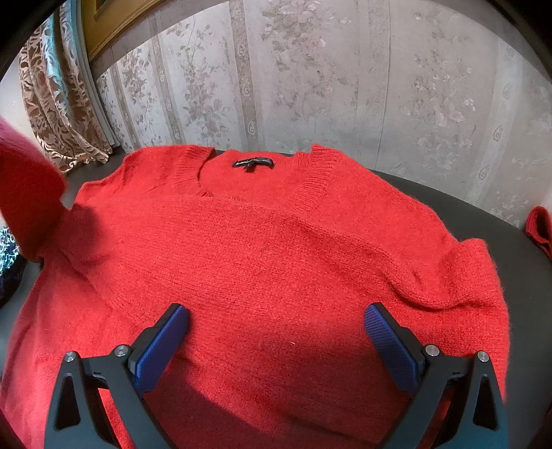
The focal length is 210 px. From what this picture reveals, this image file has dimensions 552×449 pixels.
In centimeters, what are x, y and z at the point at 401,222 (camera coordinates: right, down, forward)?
(10.9, -1.6, 15.8)

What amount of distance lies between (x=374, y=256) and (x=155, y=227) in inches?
6.58

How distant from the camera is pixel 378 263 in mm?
122

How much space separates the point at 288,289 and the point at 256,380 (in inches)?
2.22

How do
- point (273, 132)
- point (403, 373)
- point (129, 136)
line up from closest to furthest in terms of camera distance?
point (403, 373) < point (273, 132) < point (129, 136)

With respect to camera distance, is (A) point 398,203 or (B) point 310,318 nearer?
(B) point 310,318

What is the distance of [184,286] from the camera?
4.97 inches

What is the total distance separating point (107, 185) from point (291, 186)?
26.1 cm

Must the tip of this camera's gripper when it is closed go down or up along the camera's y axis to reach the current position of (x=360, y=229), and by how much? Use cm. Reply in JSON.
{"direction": "up", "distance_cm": 4.5}

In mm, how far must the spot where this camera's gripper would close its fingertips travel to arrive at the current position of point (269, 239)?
39

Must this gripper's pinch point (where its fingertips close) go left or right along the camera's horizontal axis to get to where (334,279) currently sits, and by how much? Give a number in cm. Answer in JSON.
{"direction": "right", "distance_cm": 3.6}

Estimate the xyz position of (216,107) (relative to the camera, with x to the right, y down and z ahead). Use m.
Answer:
(-0.104, -0.236, 0.311)

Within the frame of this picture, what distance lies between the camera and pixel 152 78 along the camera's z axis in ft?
0.936

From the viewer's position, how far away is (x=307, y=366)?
0.316 ft

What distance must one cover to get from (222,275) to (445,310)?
0.153m

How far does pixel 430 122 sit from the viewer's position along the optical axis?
204 mm

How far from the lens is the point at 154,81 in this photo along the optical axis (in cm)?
29.1

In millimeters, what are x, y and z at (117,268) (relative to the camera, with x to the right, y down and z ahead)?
(-128, 22, 137)

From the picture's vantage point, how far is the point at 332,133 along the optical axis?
282 millimetres

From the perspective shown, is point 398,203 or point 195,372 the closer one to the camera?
point 195,372

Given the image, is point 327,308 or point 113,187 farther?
point 113,187

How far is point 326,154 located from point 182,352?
0.701ft

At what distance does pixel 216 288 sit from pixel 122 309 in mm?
75

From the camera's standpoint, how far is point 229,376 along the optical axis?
9.4cm

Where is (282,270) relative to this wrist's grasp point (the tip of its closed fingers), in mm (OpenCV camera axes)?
(3, -18, 1)

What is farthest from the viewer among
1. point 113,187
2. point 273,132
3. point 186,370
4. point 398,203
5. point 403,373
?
point 273,132

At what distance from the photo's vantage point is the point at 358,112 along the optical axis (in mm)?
242
